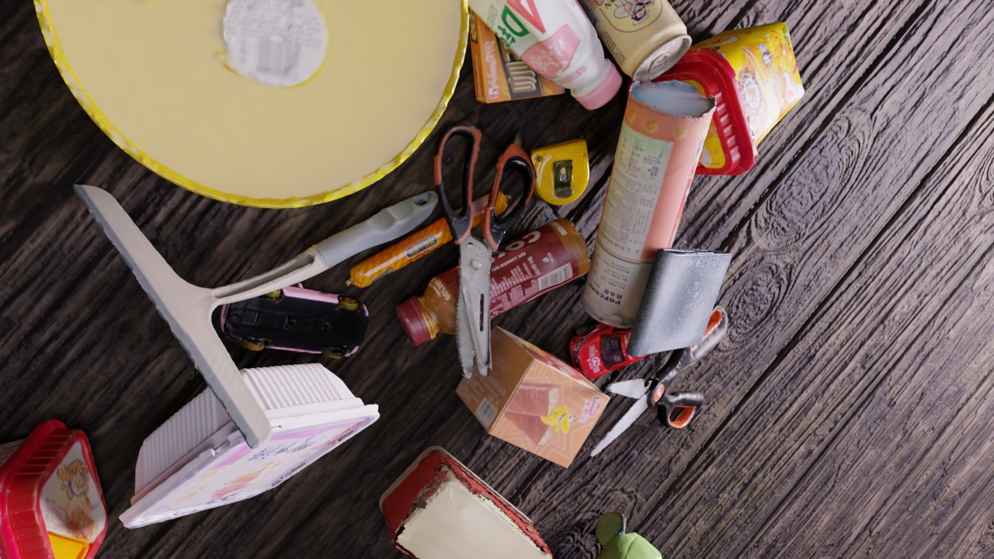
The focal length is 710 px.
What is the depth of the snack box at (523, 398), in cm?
66.1
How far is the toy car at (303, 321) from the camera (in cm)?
59.1
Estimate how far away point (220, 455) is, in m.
0.51
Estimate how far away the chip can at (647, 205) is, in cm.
62.0
